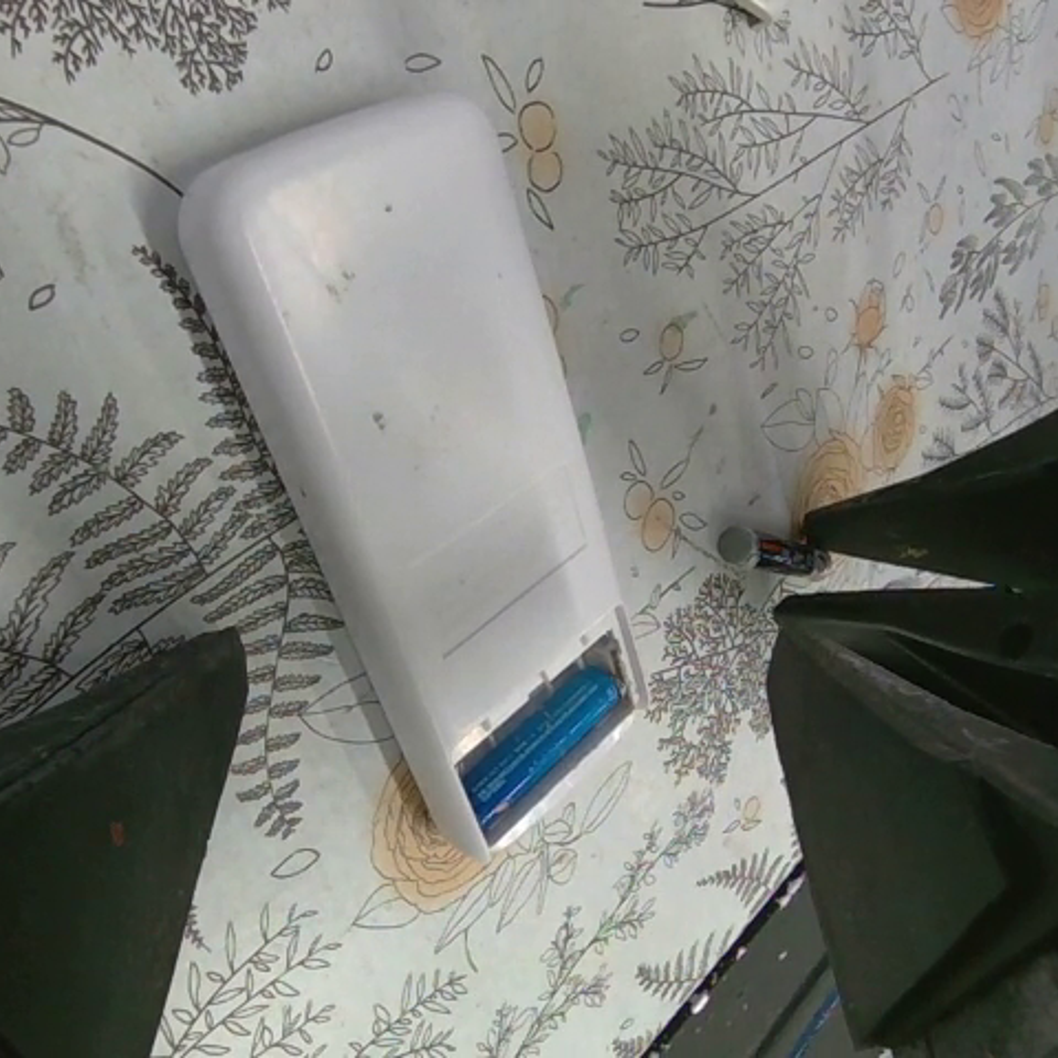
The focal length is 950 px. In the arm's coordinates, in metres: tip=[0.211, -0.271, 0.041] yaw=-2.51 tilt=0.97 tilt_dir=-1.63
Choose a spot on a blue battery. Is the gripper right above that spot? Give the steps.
Blue battery: at (567, 717)
Going straight down, the gripper lands at: (442, 638)
Error right in the image ≈ 0.037 m
Error up in the image ≈ -0.026 m
Image right, in the arm's axes = (cos(yaw), sin(yaw)) = (cos(-2.51), sin(-2.51)) = (-0.807, -0.590)
Image up, in the arm's axes = (-sin(yaw), cos(yaw)) = (0.590, -0.807)
Move = error right · image right + error up · image up = 0.037 · (-0.807, -0.590) + (-0.026) · (0.590, -0.807) = (-0.045, -0.001) m
Goal = tip + move = (0.211, -0.271) + (-0.045, -0.001) = (0.166, -0.272) m
Distance to move = √((-0.045)² + (-0.001)²) = 0.045 m
Lined up (within 0.02 m)? 0.045 ≥ 0.02, so no
